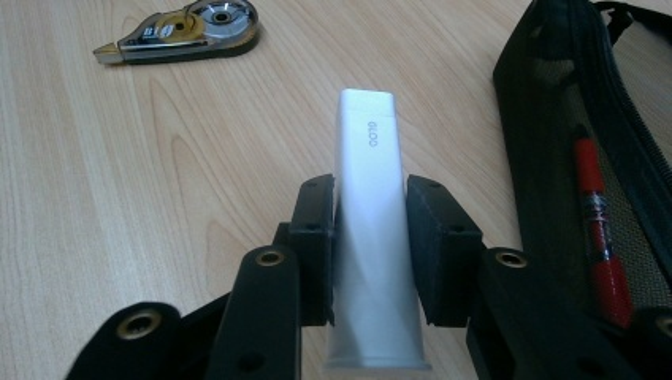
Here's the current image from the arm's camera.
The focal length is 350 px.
Camera distance of the surface at column 352, row 181? [centimetres]
Answer: 10.9
the depth at the surface at column 620, row 187? [centimetres]
Answer: 11.4
What depth does the camera see the surface at column 610, row 68 at? [centimetres]
Answer: 12.9
In this image, which is closer: the surface at column 555, row 97 or the surface at column 252, row 154?
Answer: surface at column 555, row 97
Between the surface at column 252, row 154 and the surface at column 620, row 187, what's the distance? [centimetres]
Answer: 16.1
Is the surface at column 593, row 108 nearer than 30 cm to the camera or not?
Answer: Yep
From the camera's point of view, is the surface at column 565, row 263 more than 30 cm away?
Answer: Nope
